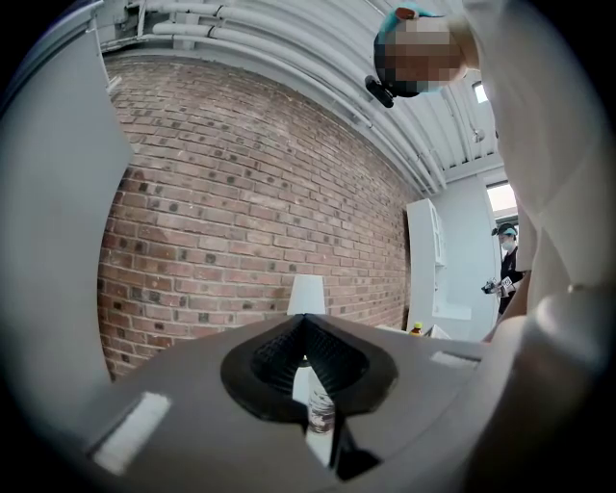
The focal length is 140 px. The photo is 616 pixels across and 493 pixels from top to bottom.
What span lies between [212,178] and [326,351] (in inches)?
28.16

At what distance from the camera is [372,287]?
102.5 centimetres

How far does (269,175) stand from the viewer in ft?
2.24

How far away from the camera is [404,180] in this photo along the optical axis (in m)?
1.79

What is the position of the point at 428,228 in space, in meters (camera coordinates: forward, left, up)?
(1.256, -1.290, 0.156)

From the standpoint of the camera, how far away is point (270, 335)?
0.08m

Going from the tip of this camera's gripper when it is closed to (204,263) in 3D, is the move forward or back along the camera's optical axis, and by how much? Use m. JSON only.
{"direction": "forward", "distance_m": 0.386}

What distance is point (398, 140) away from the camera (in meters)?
1.25

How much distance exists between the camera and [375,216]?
116.7cm

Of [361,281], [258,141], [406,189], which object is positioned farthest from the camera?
[406,189]

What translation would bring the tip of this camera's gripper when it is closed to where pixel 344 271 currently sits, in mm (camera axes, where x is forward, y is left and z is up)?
(769, -229, -119)

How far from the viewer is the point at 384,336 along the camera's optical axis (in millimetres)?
68

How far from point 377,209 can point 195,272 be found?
4.455 ft

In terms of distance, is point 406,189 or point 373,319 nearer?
point 373,319

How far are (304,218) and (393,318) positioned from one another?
4.168ft

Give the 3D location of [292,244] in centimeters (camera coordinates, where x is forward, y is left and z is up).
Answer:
(71.0, 6.9, -0.3)

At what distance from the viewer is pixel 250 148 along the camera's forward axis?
0.64 meters

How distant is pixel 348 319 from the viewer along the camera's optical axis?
2.824 ft

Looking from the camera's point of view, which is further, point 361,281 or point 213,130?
point 361,281

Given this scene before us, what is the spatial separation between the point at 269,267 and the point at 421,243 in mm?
1546

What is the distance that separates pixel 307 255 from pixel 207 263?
0.47m

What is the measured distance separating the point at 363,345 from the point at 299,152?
97.0cm

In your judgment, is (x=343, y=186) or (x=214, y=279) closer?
(x=214, y=279)

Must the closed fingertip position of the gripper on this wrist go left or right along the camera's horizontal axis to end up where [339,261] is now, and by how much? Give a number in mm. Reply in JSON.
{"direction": "right", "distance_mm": 194}

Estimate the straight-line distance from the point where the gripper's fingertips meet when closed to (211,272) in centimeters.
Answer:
55.2

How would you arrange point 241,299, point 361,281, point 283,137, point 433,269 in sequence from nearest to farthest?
point 241,299
point 283,137
point 361,281
point 433,269

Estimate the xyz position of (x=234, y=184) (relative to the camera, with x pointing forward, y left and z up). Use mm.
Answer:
(589, 322, 266)
